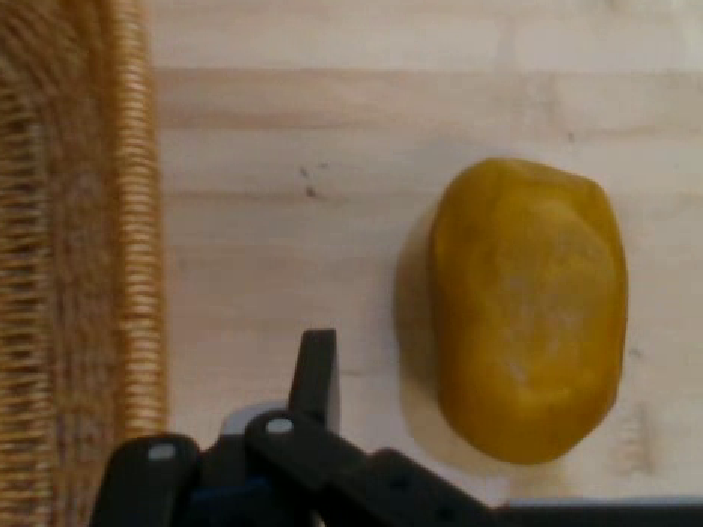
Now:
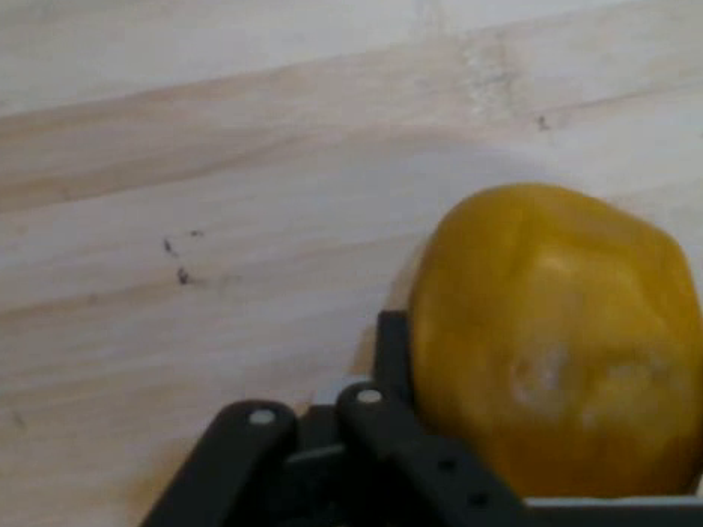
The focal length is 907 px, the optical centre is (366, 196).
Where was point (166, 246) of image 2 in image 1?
[301, 170]
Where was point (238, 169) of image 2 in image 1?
[359, 130]
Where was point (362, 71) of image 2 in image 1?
[453, 83]
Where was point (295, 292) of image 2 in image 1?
[384, 216]
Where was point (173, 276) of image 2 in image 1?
[303, 190]
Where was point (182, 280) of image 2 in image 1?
[309, 194]
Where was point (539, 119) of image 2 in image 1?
[569, 134]
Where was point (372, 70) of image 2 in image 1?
[460, 83]
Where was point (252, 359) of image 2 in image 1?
[347, 252]
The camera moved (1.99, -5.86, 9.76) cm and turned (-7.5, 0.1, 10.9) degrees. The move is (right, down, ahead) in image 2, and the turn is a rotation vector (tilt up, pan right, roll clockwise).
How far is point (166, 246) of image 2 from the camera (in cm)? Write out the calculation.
Match in image 1: (301, 170)
Lens distortion: small
Corrected for the turn = (301, 170) rotated by (7.5, -0.1, -10.9) degrees = (284, 64)
Parallax in y = 64 - 246 = -182 px
Pixels from centre = 64 - 196 = -132 px
Depth = (focal length × move down - pixels from centre × move ahead) / parallax = (907 × (-5.86) - (-132) × 9.76) / (-182) = (-5315.02 - (-1288.32)) / (-182) = -4026.7 / (-182) = 22.1 cm
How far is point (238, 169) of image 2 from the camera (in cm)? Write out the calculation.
Match in image 1: (359, 130)
Lens distortion: small
Corrected for the turn = (359, 130) rotated by (7.5, -0.1, -10.9) degrees = (333, 12)
Parallax in y = 12 - 169 = -157 px
Pixels from centre = 12 - 196 = -184 px
Depth = (focal length × move down - pixels from centre × move ahead) / parallax = (907 × (-5.86) - (-184) × 9.76) / (-157) = (-5315.02 - (-1795.84)) / (-157) = -3519.18 / (-157) = 22.4 cm
